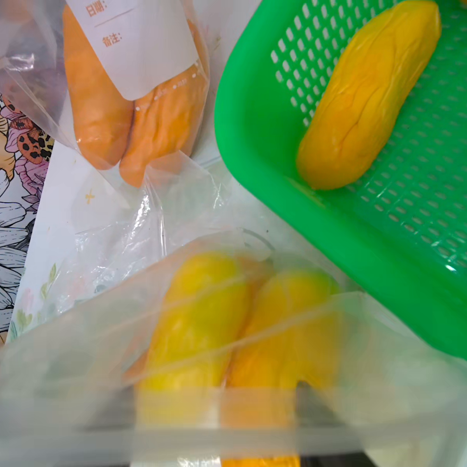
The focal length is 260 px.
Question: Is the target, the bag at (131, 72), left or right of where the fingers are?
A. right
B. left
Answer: B. left

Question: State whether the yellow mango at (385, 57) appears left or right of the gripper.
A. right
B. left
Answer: A. right

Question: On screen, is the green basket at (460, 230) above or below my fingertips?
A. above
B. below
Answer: A. above

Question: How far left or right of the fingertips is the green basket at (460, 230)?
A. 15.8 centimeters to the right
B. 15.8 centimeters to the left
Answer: A. 15.8 centimeters to the right

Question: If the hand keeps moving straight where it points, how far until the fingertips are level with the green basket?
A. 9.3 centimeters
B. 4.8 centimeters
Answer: A. 9.3 centimeters

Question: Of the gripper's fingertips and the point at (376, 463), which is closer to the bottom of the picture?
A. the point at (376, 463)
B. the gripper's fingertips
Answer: A. the point at (376, 463)

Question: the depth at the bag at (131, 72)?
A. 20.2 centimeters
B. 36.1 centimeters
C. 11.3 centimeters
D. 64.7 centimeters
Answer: A. 20.2 centimeters

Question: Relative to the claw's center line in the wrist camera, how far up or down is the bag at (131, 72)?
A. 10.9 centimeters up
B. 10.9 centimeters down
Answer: A. 10.9 centimeters up

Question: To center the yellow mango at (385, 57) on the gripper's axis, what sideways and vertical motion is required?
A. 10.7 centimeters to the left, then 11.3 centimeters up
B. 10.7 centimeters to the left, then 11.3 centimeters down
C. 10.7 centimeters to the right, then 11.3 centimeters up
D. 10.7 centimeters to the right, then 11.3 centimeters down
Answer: C. 10.7 centimeters to the right, then 11.3 centimeters up

